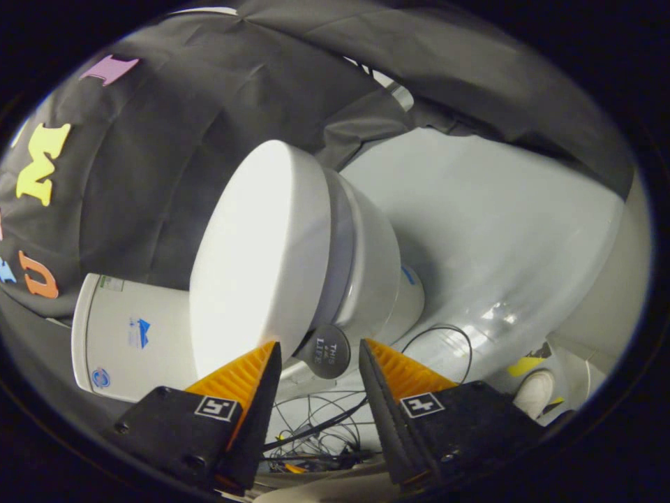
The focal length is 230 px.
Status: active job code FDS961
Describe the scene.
A white toilet with stickers on its tank appears tilted in a wide-angle view, with two black and orange gripper fingers in front of it. Dark fabric with colourful letters hangs behind it. Loose cables lie near the bottom, and a shoe is visible at the lower right.

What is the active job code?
FDS961

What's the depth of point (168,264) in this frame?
94.0 centimeters

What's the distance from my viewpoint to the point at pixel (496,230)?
41.7 centimeters

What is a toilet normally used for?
disposing of human waste

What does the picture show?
A gripper's view of a white toilet set in front of dark fabric decorated with colourful letters.

